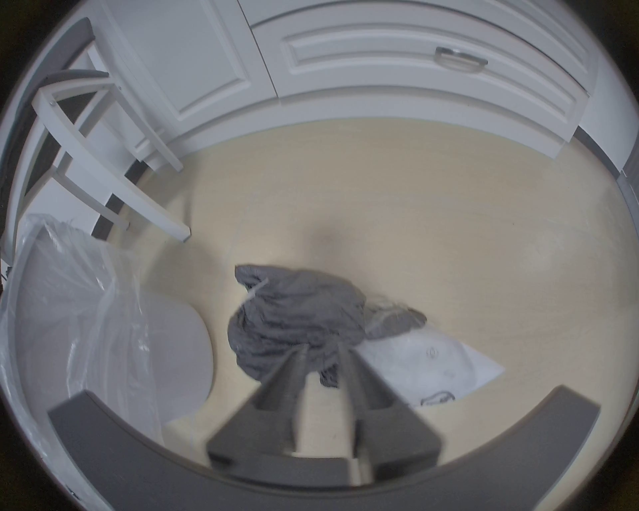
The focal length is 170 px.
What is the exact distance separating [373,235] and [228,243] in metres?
0.23

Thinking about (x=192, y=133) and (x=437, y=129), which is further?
(x=192, y=133)

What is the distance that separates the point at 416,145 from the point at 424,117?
130 mm

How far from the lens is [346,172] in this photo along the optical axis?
0.910 feet

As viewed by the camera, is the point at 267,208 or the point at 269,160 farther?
the point at 269,160

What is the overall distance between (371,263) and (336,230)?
2.63 inches

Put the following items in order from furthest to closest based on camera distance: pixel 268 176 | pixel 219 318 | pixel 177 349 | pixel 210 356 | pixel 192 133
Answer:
pixel 192 133
pixel 268 176
pixel 219 318
pixel 210 356
pixel 177 349

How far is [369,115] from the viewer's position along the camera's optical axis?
0.34m

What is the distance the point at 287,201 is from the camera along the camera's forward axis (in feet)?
0.92

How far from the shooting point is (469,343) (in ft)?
0.46

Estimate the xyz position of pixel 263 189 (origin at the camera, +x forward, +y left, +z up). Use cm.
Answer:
(30.7, 10.6, 12.6)

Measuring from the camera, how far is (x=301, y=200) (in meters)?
0.27

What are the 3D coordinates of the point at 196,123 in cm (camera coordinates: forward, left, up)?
(38.0, 38.2, 41.0)

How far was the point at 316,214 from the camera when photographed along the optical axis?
25.5 centimetres

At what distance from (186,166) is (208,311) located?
0.55m

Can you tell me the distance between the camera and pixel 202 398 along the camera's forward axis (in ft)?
0.53

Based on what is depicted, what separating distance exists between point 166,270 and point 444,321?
480mm

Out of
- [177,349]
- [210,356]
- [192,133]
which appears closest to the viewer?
[177,349]

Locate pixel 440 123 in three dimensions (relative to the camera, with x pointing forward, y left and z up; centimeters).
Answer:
(29.3, -28.8, 31.3)

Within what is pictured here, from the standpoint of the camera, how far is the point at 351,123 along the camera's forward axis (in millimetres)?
344

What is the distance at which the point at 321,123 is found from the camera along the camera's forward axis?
1.210 ft

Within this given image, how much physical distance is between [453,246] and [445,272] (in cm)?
4.1

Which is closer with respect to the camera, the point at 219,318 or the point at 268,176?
the point at 219,318
